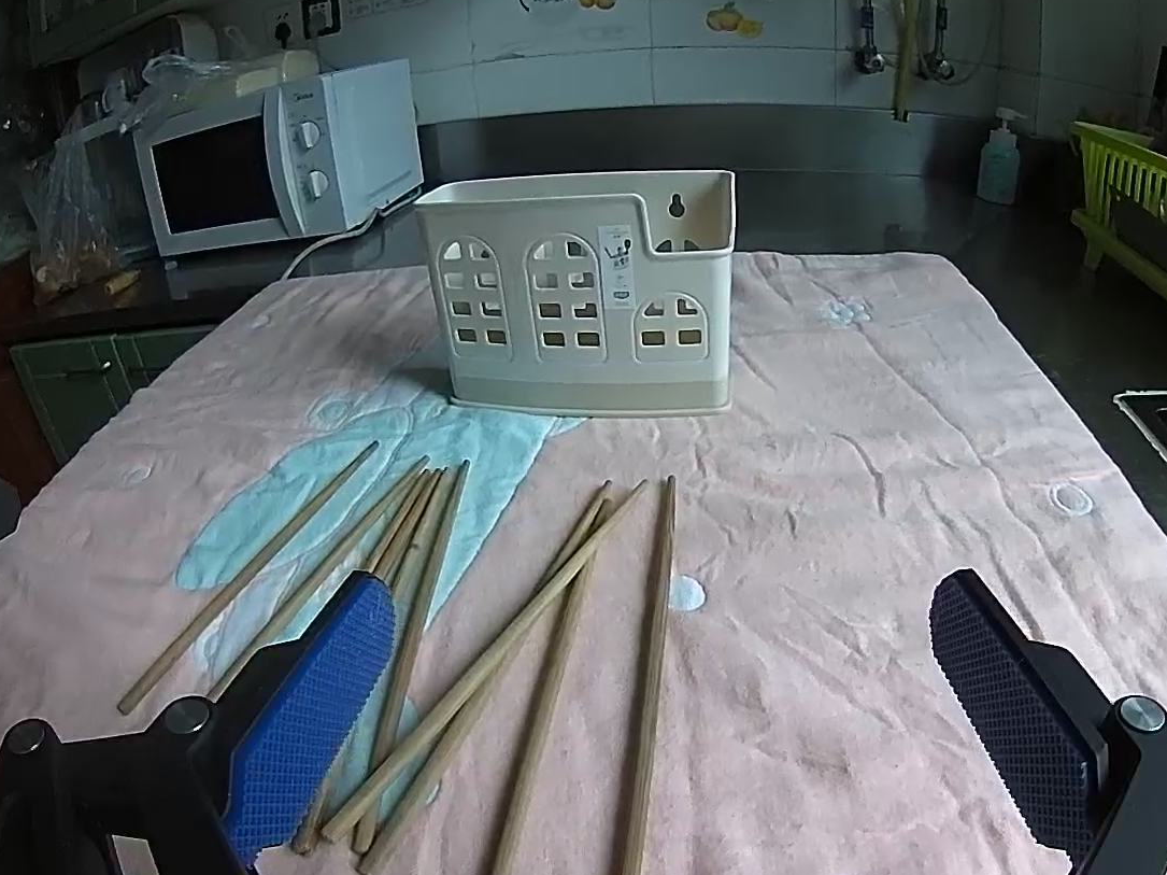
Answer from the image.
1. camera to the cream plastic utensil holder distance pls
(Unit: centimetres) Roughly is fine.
39
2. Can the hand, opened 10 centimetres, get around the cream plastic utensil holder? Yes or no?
No
